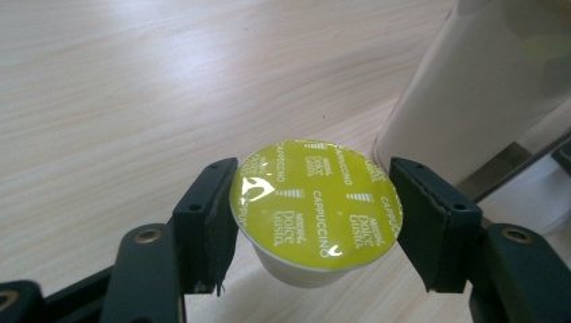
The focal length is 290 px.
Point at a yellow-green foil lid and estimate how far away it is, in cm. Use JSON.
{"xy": [315, 205], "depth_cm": 7.9}
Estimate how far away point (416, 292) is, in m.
0.17
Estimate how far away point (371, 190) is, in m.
0.09
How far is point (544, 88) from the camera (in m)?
0.12
